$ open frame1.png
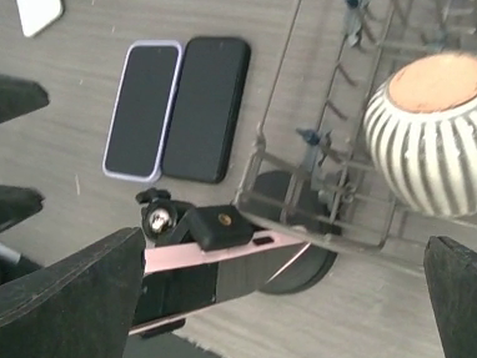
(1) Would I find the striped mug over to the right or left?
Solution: right
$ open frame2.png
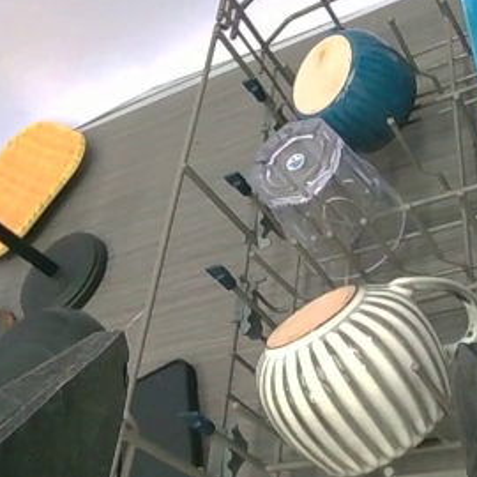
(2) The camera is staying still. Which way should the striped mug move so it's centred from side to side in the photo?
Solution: left
